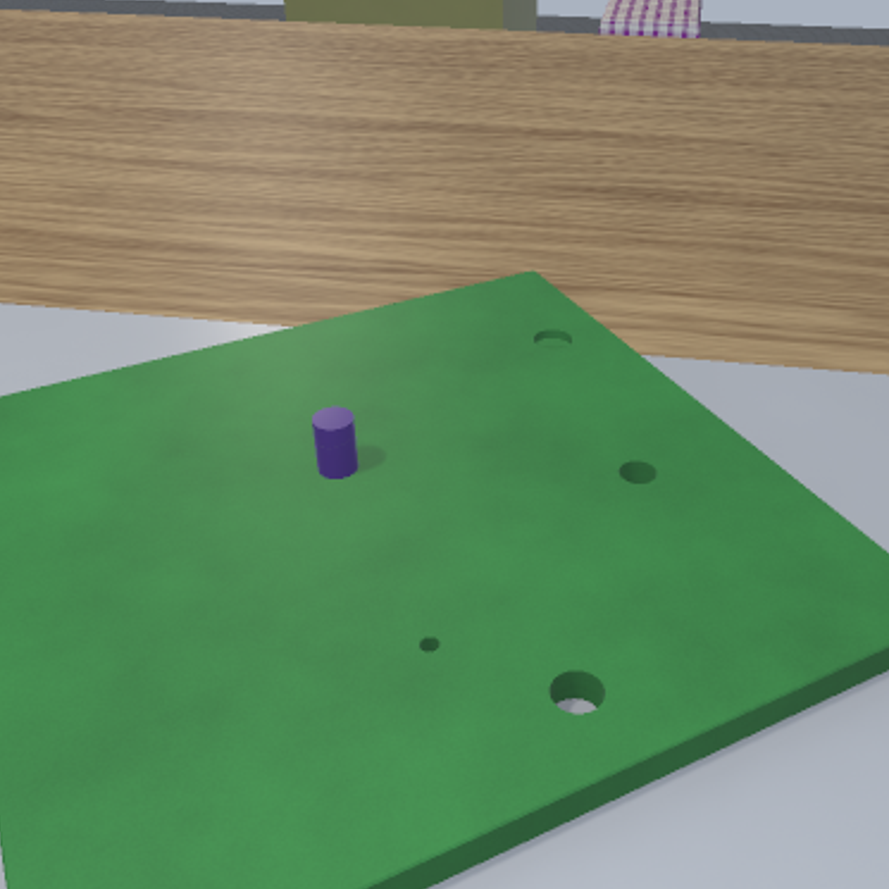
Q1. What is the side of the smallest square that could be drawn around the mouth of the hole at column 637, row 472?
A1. 1 cm.

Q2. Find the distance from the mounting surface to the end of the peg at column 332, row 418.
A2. 2 cm.

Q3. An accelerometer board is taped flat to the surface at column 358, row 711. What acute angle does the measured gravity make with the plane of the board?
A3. 90°.

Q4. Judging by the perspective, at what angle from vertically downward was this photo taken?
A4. 55°.

